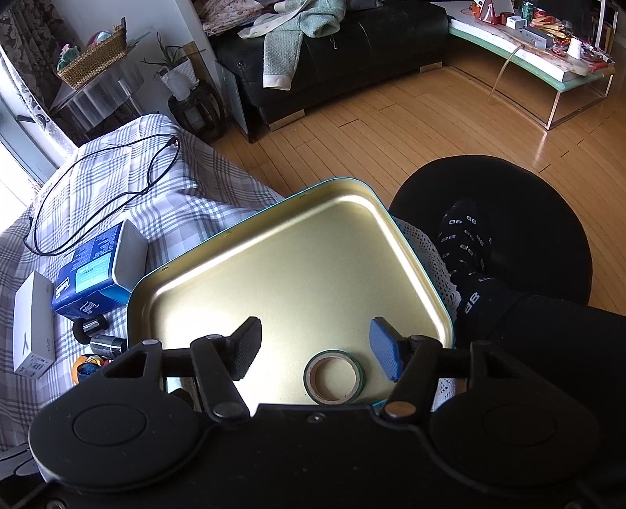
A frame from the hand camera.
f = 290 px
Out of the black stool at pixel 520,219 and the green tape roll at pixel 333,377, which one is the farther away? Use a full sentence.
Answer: From the camera's viewpoint, the farther of the black stool at pixel 520,219 and the green tape roll at pixel 333,377 is the black stool.
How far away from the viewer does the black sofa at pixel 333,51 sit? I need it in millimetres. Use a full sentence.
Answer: From the lens, the black sofa at pixel 333,51 is about 867 mm away.
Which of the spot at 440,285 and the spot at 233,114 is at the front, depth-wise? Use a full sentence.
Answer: Checking the spot at 440,285 against the spot at 233,114, the one with less depth is the spot at 440,285.
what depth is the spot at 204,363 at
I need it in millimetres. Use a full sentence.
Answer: The distance from the camera to the spot at 204,363 is 76 mm.
